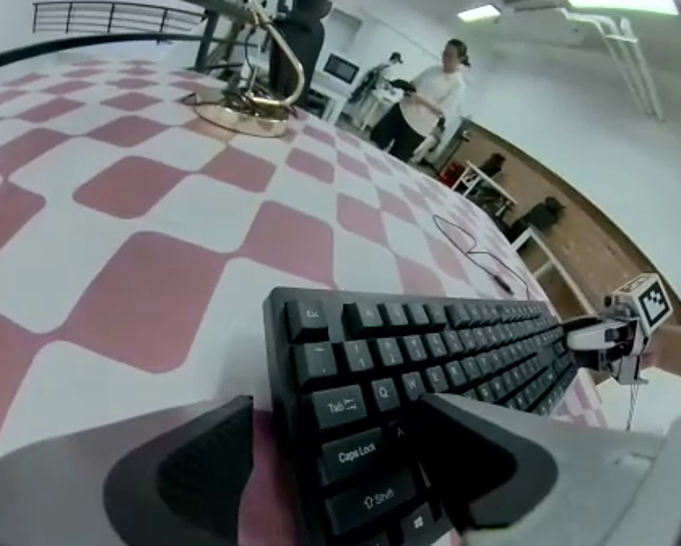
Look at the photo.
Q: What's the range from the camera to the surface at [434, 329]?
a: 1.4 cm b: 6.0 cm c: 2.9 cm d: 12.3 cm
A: d
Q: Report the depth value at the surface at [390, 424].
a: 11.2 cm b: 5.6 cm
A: a
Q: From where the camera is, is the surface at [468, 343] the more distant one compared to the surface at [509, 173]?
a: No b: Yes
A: a
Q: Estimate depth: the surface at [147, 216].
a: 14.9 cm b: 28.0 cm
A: a
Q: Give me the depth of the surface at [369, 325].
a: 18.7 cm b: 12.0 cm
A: b
